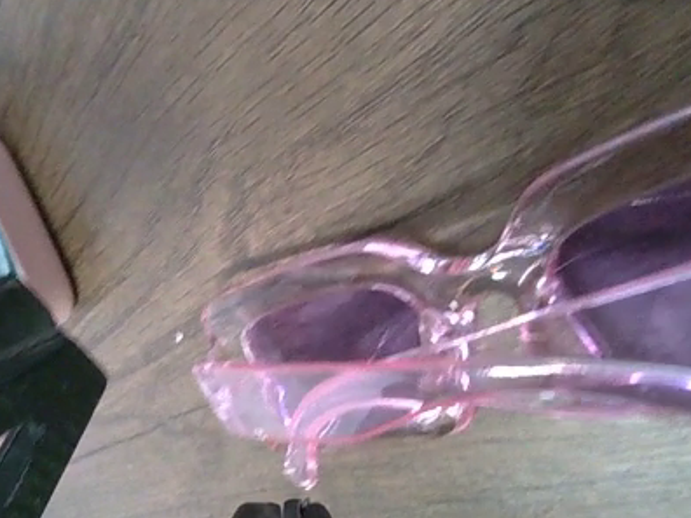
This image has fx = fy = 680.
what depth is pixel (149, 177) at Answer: 167 mm.
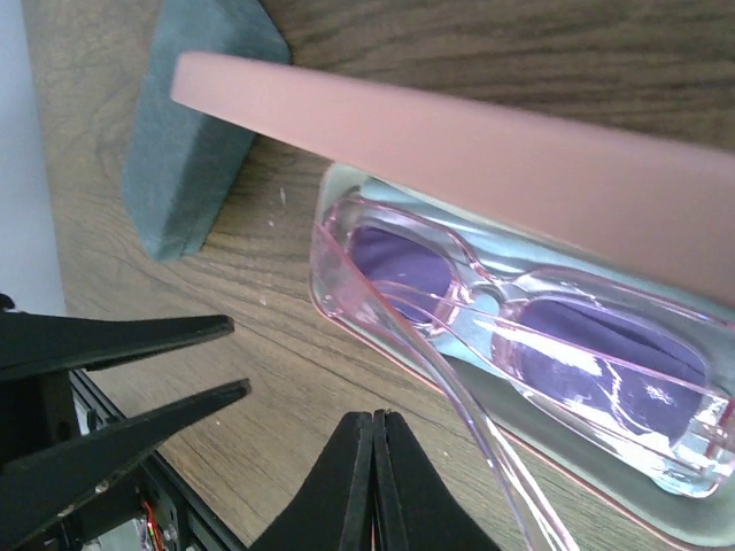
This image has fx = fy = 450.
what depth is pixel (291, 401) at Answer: 256 mm.
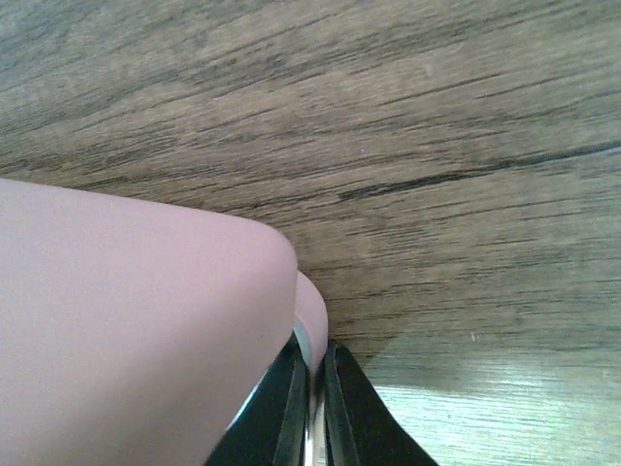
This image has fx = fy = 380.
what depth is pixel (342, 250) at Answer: 83 mm.
